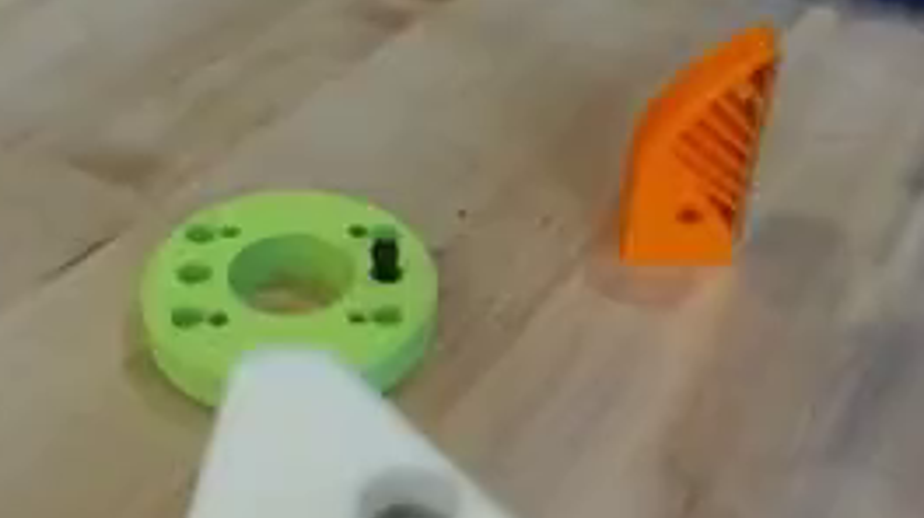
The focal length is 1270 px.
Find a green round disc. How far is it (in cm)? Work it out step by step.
Location: (292, 267)
Endpoints: (140, 307), (437, 282)
Apparent size = √((437 − 140)² + (307 − 282)²) = 298 px
Real size ≈ 8.8 cm
Distance = focal length × real size / apparent size = 1270 × 8.8 / 298 = 37.5 cm
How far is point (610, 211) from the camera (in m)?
0.47
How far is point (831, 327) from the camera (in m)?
0.43
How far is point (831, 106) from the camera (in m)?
0.54
